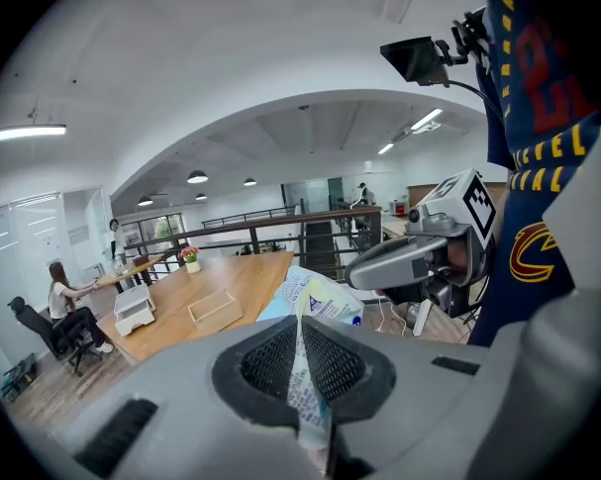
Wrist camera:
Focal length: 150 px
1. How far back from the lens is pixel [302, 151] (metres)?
About 5.941 metres.
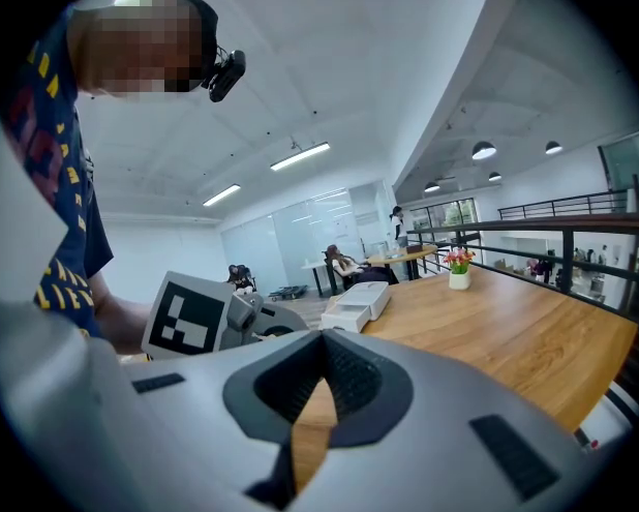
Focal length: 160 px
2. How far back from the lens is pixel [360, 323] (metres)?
About 0.548 metres.
